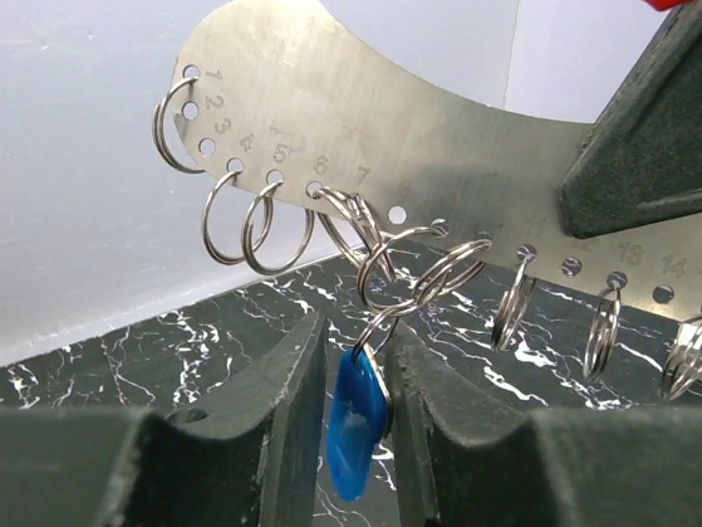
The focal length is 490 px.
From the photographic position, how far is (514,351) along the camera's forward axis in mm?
494

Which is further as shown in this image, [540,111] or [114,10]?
[540,111]

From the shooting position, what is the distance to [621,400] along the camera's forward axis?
431 millimetres

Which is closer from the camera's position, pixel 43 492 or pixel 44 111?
pixel 43 492

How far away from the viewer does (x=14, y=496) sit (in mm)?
31

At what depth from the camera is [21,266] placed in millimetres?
495

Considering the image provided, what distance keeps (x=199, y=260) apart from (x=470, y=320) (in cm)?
32.7

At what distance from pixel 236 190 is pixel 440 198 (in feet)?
1.684

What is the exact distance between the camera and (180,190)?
557mm

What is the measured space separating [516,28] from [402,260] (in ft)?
1.320

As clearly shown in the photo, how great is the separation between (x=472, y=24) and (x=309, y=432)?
2.358 ft

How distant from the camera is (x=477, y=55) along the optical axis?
28.52 inches

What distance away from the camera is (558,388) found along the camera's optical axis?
447 mm

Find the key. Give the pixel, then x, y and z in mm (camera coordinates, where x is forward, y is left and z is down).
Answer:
[354,420], at (135, -1, 43)

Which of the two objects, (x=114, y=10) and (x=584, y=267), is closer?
(x=584, y=267)

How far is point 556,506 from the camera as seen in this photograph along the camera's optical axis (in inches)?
1.25

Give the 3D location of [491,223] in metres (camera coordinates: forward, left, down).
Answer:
(0.109, -0.031, -0.009)

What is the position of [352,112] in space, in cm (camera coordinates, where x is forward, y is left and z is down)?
(11.2, 0.0, -3.4)
